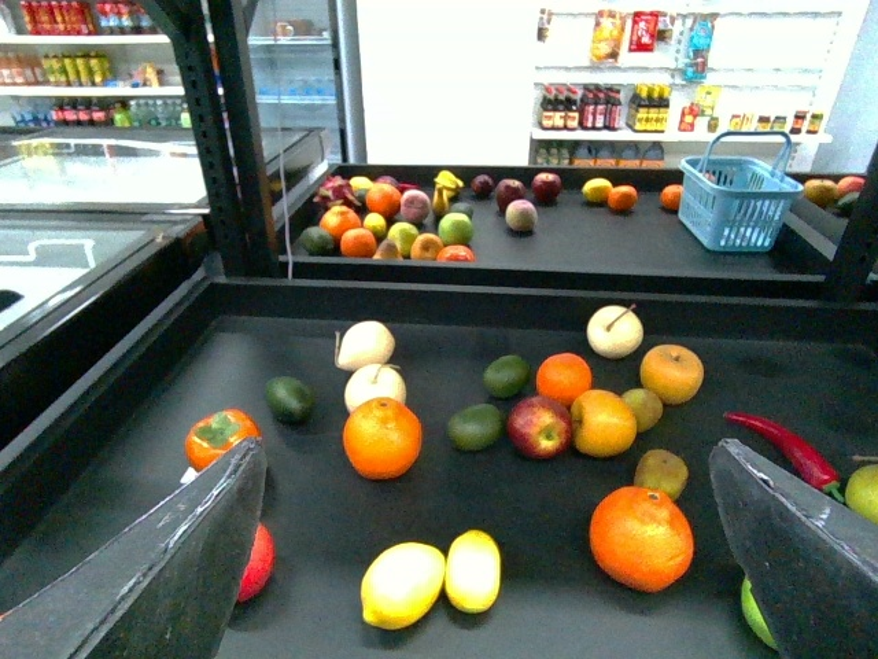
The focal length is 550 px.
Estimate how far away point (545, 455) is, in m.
0.68
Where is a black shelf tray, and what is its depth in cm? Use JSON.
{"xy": [102, 456], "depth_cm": 72.4}
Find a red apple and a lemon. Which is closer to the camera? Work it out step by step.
Red apple: at (538, 424), depth ~ 67.9 cm
Lemon: at (401, 589), depth ~ 50.5 cm
Compare the depths: 50.5 < 67.9
Answer: lemon
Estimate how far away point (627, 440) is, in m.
0.69
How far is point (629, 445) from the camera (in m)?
0.70
